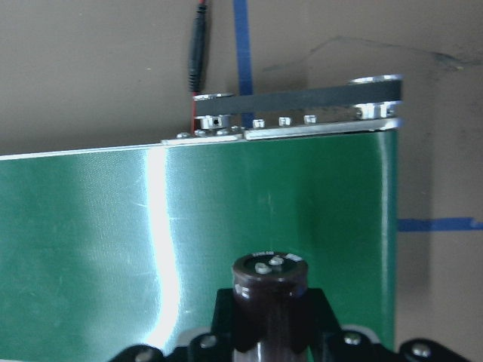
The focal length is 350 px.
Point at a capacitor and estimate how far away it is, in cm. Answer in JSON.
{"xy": [269, 278], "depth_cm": 12.8}
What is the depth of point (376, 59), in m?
0.233
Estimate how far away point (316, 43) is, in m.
0.238
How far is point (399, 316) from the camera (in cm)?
26.8
